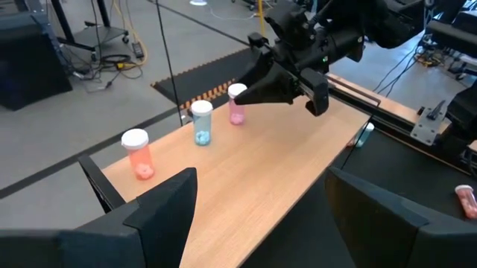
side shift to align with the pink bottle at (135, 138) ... Left by 12.0 centimeters.
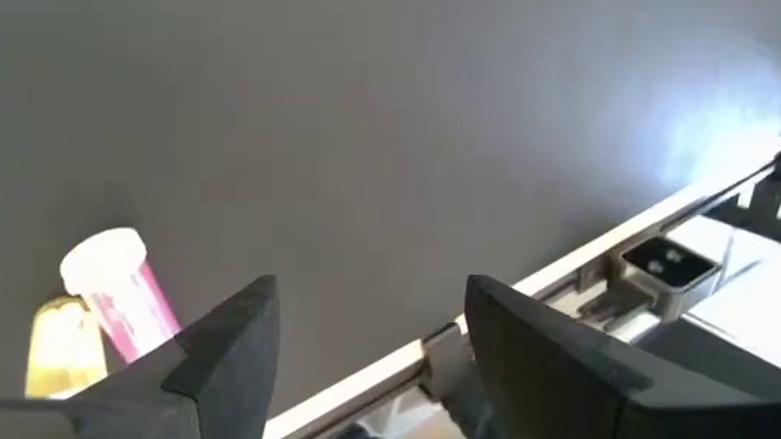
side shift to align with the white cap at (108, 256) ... Left by 8.3 centimeters.
